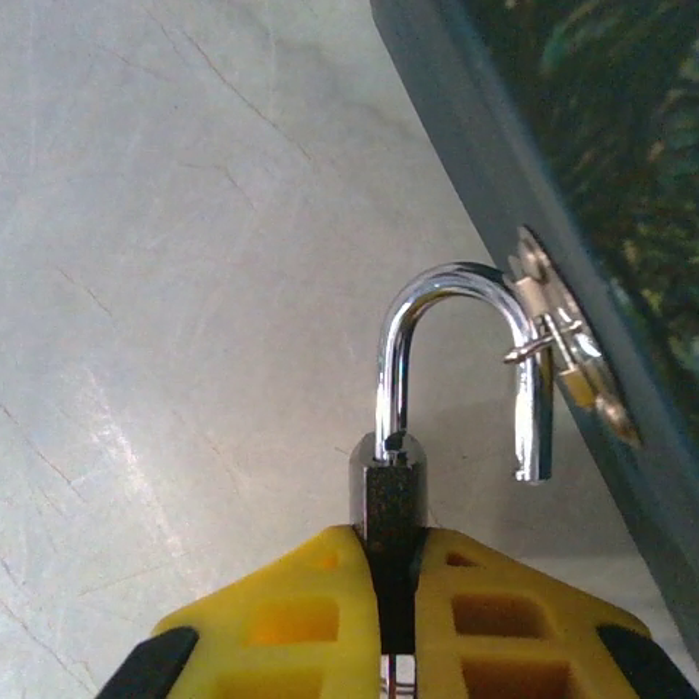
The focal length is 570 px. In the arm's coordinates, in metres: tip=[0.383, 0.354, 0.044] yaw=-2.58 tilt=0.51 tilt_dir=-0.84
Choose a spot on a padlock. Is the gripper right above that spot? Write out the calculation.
Padlock: at (408, 466)
Going straight down, the gripper lands at: (406, 526)
Error right in the image ≈ 0.003 m
Error up in the image ≈ 0.017 m
Image right, in the arm's axes = (cos(yaw), sin(yaw)) = (cos(-2.58), sin(-2.58)) = (-0.846, -0.533)
Image up, in the arm's axes = (-sin(yaw), cos(yaw)) = (0.533, -0.846)
Move = error right × image right + error up × image up = 0.003 × (-0.846, -0.533) + 0.017 × (0.533, -0.846) = (0.007, -0.016) m
Target = tip + move = (0.383, 0.354) + (0.007, -0.016) = (0.390, 0.338) m
Distance to move = √(0.007² + (-0.016)²) = 0.017 m
Lined up (within 0.02 m)? 0.017 < 0.02, so yes
